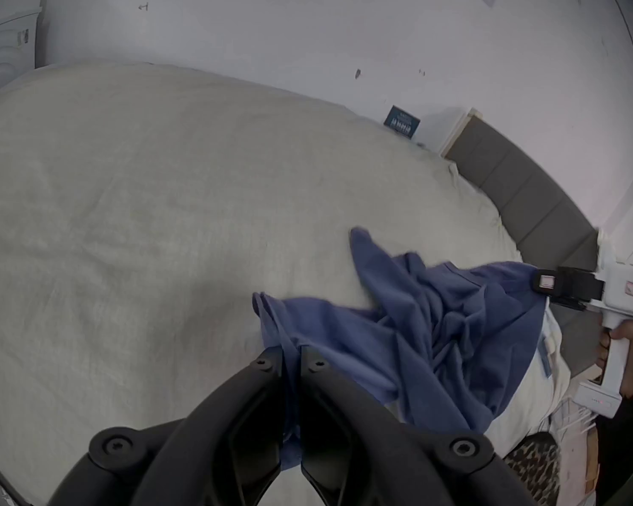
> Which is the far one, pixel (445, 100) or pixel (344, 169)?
Pixel (445, 100).
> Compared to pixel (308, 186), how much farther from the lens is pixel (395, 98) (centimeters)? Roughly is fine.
~56 centimeters.
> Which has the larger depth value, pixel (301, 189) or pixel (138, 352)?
Pixel (301, 189).
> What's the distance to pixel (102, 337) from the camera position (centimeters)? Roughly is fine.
~14 centimeters.
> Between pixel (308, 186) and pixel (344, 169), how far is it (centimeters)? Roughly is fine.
~14 centimeters.
